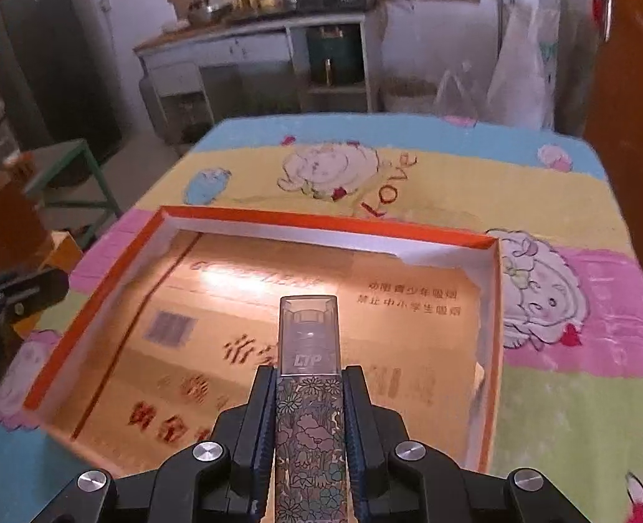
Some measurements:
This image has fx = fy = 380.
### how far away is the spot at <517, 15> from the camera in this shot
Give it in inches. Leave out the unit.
44.3

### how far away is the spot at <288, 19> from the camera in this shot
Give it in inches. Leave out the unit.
55.0

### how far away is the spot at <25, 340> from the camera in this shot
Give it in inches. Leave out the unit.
11.1

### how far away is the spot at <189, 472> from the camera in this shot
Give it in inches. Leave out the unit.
2.6

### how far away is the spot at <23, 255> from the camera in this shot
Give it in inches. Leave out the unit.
11.7

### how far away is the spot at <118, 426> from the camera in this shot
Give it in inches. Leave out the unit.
8.8

